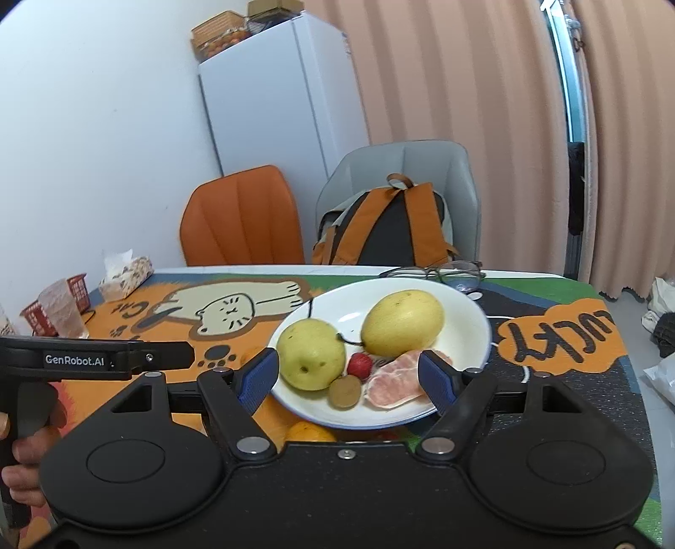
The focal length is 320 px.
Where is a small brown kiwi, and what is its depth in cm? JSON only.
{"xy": [345, 390], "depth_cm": 24.2}
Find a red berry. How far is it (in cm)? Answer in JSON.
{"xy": [359, 366], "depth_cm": 26.0}
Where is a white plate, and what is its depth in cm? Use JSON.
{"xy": [465, 338], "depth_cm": 26.7}
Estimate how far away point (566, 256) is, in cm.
133.5
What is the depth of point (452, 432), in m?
0.061
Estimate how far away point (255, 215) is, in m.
1.120
